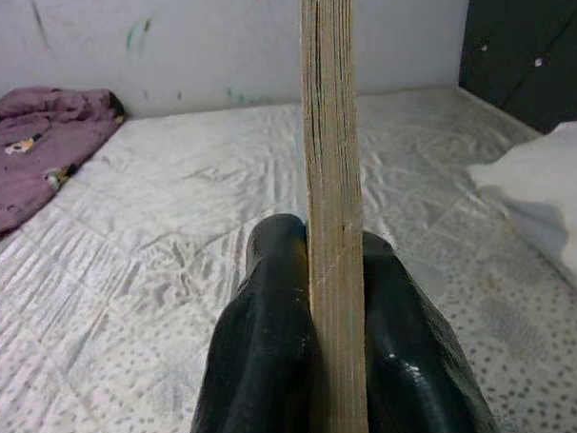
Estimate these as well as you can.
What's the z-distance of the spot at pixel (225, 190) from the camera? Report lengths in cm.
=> 90.9cm
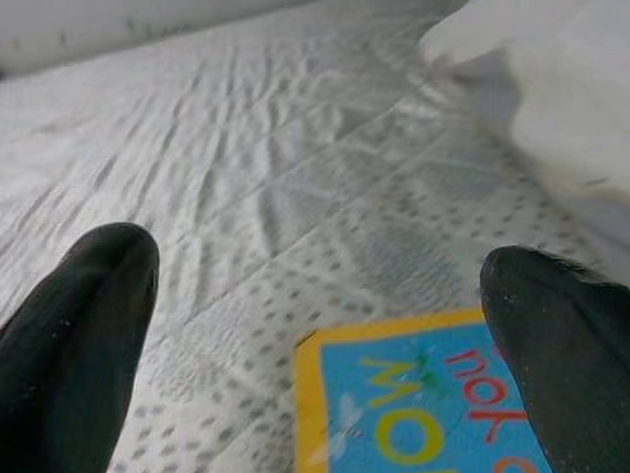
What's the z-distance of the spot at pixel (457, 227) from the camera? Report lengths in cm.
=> 40.6cm
